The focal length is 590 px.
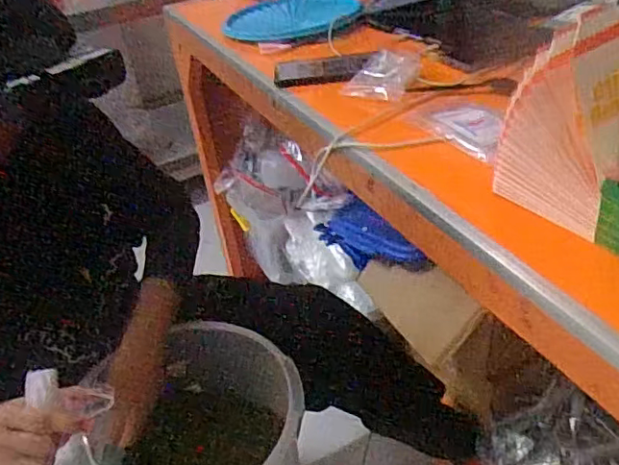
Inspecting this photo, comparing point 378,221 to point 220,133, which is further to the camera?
point 220,133

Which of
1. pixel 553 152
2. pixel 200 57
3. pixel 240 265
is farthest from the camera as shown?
pixel 240 265

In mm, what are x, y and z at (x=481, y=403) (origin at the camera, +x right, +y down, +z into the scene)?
(308, 308, 1053)

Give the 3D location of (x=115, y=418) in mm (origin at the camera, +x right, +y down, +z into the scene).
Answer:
(-228, 219, 689)

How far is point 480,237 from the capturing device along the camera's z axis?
519mm

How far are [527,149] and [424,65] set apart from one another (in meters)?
0.363

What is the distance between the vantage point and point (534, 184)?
20.49 inches

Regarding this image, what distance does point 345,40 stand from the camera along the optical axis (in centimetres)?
95.1

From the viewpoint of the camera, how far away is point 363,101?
2.521ft

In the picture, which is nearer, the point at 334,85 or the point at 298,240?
the point at 334,85

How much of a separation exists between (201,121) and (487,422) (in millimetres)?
890

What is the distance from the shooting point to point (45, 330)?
25.74 inches

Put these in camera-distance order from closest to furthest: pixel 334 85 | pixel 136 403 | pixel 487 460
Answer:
pixel 136 403 → pixel 334 85 → pixel 487 460

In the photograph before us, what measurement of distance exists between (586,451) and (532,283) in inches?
24.22

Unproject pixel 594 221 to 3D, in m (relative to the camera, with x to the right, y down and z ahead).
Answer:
(0.235, -0.009, 0.483)

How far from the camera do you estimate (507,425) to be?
1.005 metres

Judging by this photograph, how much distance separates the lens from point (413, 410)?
111.6 centimetres

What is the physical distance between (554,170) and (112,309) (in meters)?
0.533

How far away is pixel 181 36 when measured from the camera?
3.973ft

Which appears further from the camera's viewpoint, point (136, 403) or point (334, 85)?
point (334, 85)

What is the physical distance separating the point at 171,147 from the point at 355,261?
117.4 centimetres

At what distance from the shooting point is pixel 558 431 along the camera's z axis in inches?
37.61

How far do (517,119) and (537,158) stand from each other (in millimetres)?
38
